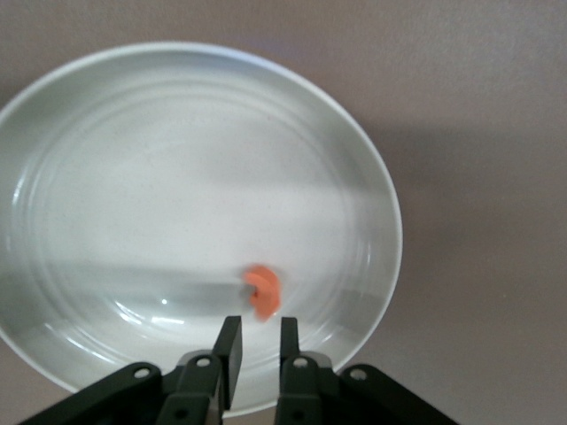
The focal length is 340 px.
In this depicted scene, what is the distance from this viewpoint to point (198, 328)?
0.20 metres

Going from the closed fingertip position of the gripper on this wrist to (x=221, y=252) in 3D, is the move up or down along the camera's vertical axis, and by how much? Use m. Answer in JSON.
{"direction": "up", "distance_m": 0.039}

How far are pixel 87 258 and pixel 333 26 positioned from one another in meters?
0.16

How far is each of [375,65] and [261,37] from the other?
54 millimetres

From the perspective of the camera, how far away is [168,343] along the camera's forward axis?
0.20m

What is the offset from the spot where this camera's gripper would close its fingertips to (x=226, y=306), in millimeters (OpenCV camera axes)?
(-23, -7, 32)

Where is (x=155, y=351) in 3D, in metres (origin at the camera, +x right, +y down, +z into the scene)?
(-0.076, 0.081, 0.200)

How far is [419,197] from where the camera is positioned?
7.36 inches

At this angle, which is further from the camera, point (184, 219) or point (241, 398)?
point (241, 398)

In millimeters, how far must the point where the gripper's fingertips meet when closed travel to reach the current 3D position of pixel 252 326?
41

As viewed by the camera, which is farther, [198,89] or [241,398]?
[241,398]

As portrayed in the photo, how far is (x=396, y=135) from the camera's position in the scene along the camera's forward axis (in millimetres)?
172

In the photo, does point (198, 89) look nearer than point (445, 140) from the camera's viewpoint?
Yes

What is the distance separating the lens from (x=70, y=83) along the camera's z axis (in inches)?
5.05

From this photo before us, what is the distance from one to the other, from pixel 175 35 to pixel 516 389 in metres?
0.32

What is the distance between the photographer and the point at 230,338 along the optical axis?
137 mm

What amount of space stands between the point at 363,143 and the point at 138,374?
0.12m

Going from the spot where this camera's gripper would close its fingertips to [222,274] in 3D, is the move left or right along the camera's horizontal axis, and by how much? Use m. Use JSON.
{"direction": "left", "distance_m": 0.024}

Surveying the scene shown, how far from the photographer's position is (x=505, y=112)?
17.4 centimetres

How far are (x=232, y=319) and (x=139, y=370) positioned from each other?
0.161 ft

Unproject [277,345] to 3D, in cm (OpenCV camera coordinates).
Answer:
(-0.5, 8.0, 20.7)

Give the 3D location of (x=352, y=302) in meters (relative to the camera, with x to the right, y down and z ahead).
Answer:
(0.037, 0.050, 0.192)

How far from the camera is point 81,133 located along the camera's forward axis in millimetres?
148

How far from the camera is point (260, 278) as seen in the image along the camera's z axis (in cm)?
18.9

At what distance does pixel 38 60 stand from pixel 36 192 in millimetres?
57

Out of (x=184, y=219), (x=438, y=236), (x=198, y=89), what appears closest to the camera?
(x=198, y=89)

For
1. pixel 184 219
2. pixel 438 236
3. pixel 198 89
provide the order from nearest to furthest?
pixel 198 89 → pixel 184 219 → pixel 438 236
